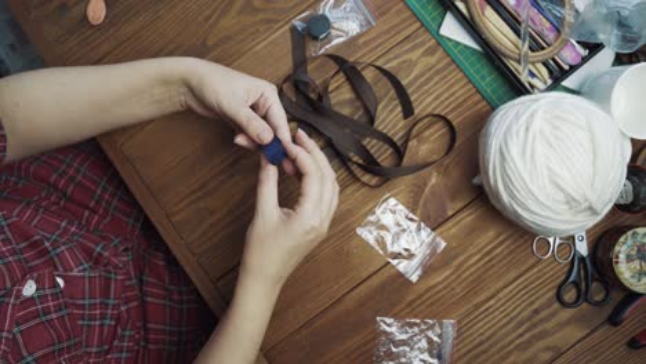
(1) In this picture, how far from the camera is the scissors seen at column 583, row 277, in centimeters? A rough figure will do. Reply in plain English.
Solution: The depth is 73 centimeters.
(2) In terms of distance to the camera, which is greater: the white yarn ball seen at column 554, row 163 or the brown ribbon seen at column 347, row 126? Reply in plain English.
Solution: That would be the brown ribbon.
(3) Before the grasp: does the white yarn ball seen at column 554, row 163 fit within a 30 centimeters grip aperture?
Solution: Yes.
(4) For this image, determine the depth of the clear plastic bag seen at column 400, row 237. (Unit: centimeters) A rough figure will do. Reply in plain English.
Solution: It's roughly 74 centimeters from the lens.
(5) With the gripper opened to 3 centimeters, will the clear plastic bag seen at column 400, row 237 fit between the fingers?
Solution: No.
